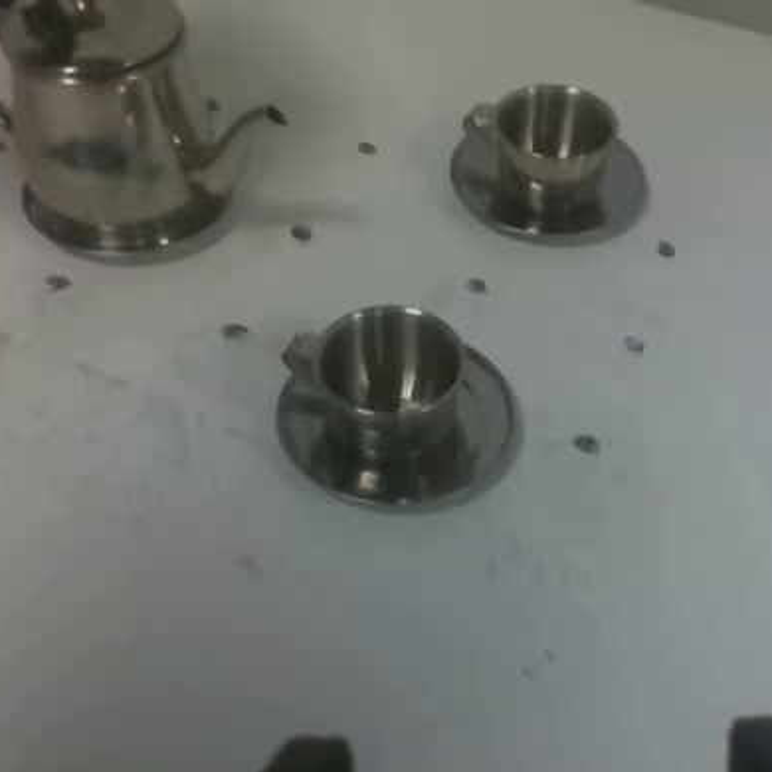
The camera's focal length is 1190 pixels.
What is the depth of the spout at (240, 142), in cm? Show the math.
True size: about 5.0 cm
Opposite edges: (199, 184), (274, 109)
Size in the image = sqrt((274 - 199)^2 + (184 - 109)^2) = 106 px
Depth = focal length * true size / size in the image = 1190 * 5.0 / 106 = 56.1 cm
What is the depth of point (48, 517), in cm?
44.5
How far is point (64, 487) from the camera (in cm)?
45.4
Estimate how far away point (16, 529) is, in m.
0.441
